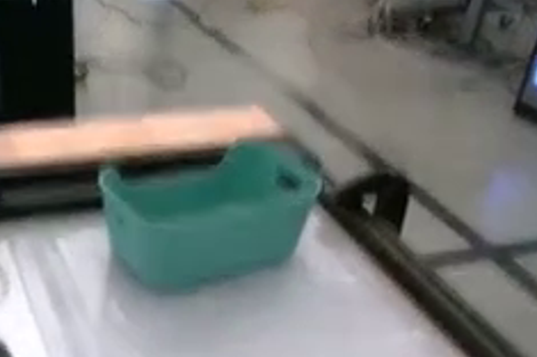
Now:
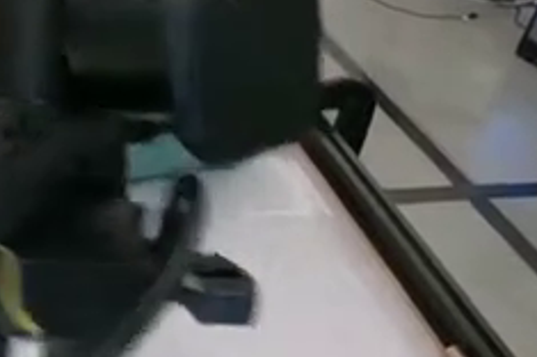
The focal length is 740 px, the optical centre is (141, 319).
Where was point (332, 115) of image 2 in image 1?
[371, 204]
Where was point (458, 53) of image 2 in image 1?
[456, 122]
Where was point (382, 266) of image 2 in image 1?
[442, 342]
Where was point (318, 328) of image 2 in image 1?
out of view
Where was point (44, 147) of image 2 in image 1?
moved
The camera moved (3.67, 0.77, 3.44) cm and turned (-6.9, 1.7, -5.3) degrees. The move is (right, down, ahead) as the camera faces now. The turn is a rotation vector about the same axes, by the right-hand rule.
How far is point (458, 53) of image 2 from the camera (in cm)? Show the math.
Same point in image 1: (456, 122)
Lens distortion: small
Without the rotation = (456, 122) rotated by (6.9, -1.7, 5.3) degrees = (463, 57)
Disparity in x = 463 - 458 = 5 px, too small to triangulate
Estimated depth: about 306.0 cm
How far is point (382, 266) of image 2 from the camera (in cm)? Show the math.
Same point in image 1: (442, 342)
Lens distortion: small
Without the rotation = (442, 342) rotated by (6.9, -1.7, 5.3) degrees = (418, 280)
Disparity in x = 418 - 382 = 36 px
Pixels from centre = 418 - 141 = 277 px
Depth = (focal length * move right - pixels from centre * move ahead) / disparity = (740 * 3.67 - 277 * 3.44) / 36 = (2715.8 - 952.88) / 36 = 1762.92 / 36 = 49.0 cm
